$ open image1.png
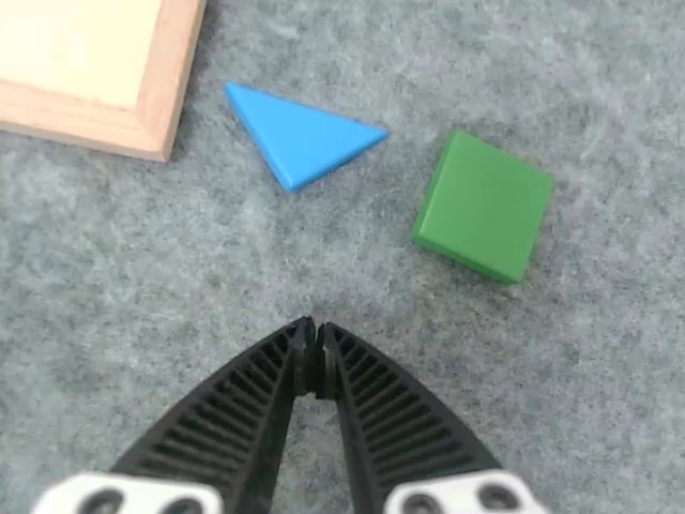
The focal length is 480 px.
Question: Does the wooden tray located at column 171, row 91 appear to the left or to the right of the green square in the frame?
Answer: Left.

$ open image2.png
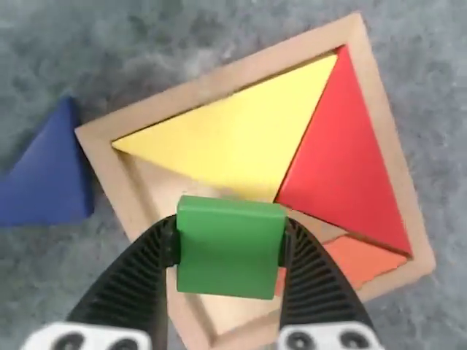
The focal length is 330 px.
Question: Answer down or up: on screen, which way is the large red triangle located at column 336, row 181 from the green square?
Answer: Up.

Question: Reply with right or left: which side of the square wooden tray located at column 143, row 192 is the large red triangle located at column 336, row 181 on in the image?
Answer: Right.

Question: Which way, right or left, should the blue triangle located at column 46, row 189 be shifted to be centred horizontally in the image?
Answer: Right.

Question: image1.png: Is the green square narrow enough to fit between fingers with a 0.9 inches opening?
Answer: Nope.

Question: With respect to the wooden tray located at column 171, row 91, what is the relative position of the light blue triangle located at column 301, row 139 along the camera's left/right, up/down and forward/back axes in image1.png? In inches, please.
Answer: 1.3 inches to the right; 0.4 inches down; 0.3 inches forward.

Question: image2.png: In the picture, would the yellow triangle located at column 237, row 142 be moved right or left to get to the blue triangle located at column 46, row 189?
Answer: Left.

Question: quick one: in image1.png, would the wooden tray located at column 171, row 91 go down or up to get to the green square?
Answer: Down.

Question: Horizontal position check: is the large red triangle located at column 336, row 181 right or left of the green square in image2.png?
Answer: Right.

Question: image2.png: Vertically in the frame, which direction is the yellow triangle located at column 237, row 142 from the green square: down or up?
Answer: Up.

